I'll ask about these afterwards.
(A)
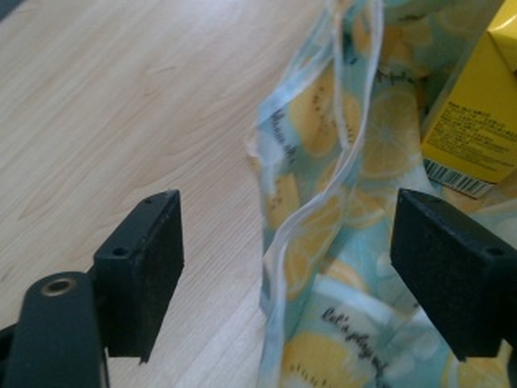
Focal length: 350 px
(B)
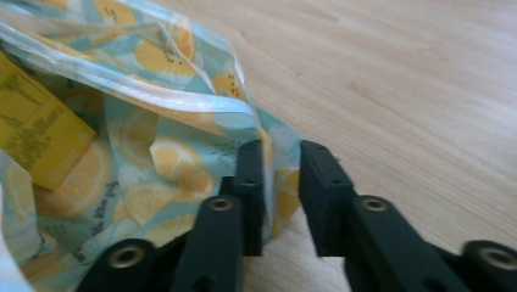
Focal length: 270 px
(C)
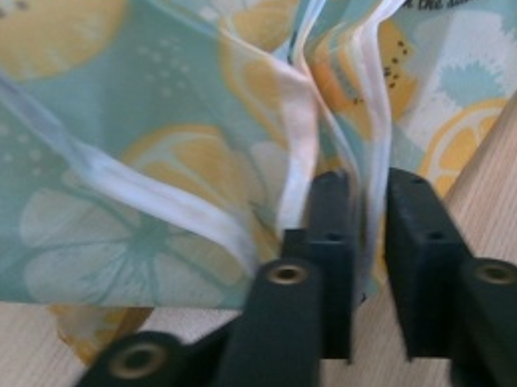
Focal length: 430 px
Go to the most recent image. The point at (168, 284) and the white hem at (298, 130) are 0.047 m apart.
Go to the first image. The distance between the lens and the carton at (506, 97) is 0.127 m.
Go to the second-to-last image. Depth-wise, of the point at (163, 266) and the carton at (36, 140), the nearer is the point at (163, 266).
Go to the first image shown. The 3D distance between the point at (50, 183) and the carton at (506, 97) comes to 0.269 m.
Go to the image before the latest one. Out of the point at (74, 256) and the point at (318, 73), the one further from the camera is the point at (318, 73).
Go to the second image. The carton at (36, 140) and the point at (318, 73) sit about 0.167 m from each other.
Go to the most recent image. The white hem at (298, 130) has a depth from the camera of 0.105 m.
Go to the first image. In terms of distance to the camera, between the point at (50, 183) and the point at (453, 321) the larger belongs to the point at (50, 183).
